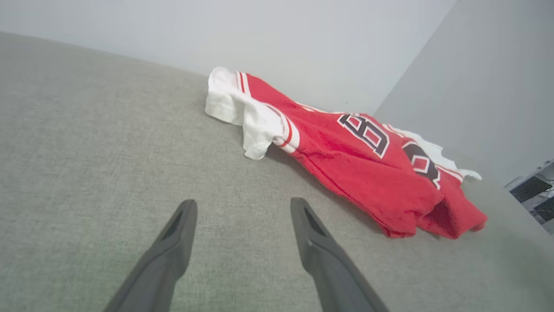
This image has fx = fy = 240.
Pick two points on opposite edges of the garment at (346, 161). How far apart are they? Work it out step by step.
Actual size: about 33.3 cm
Edges: (206, 100), (483, 221)
Size in the image = sqrt((483 - 206)^2 + (221 - 100)^2) = 302 px
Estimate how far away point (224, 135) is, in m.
0.26
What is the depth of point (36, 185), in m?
0.16
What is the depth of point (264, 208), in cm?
20.3
